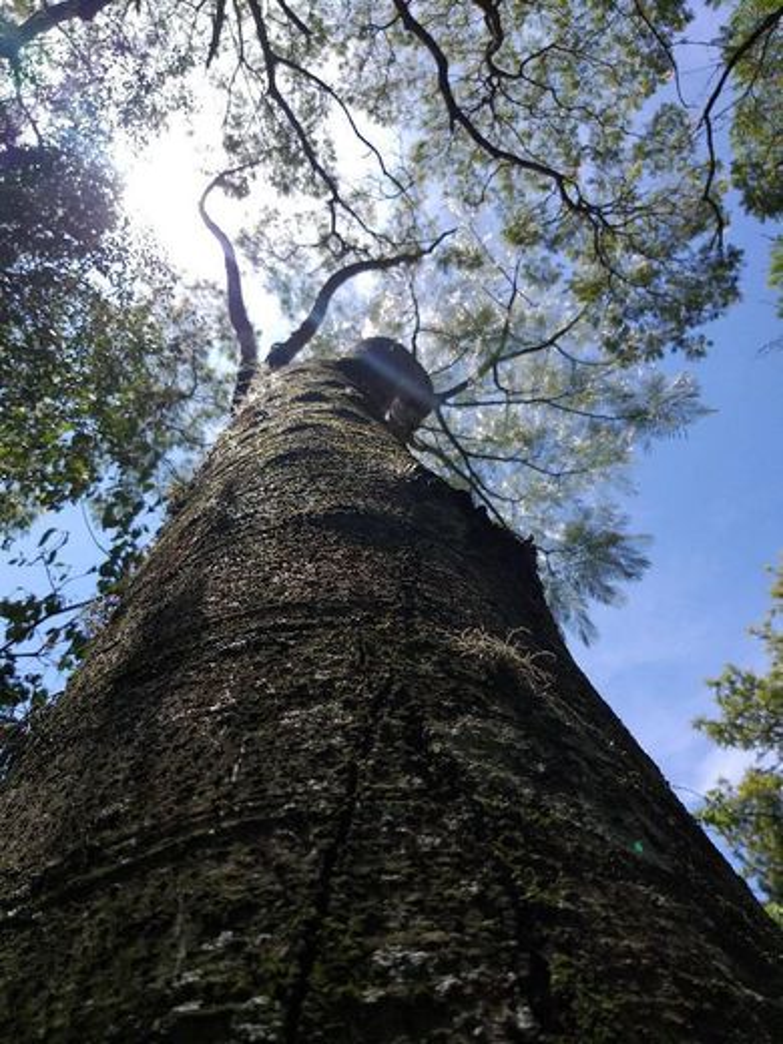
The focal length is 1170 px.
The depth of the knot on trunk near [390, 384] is 4.3 m.
